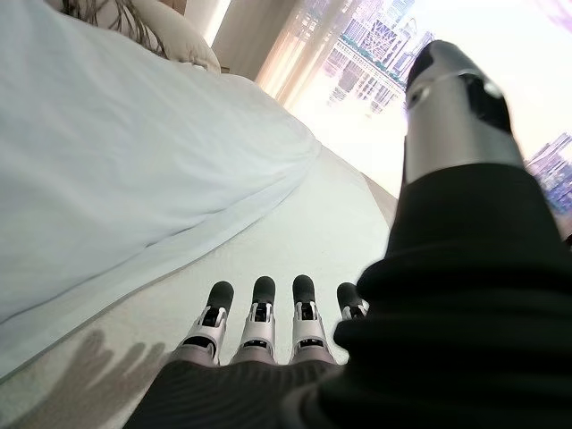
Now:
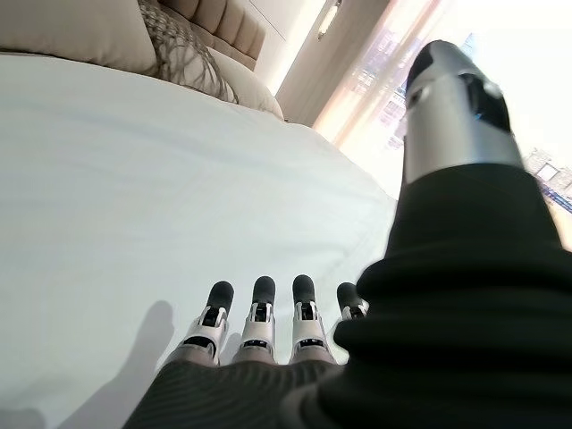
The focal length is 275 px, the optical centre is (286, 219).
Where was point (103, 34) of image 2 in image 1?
out of view
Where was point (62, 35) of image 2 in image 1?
out of view
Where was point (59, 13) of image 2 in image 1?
out of view
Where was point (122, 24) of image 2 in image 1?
out of view
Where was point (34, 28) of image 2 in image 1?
out of view
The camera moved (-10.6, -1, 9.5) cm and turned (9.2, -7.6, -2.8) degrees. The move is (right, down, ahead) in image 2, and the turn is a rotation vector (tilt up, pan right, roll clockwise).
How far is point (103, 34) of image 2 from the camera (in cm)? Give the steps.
In image 1: out of view, so can't triangulate
Depth by eye ≈ 72.4 cm
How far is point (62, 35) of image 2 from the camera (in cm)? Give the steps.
In image 1: out of view, so can't triangulate
Depth by eye ≈ 63.1 cm
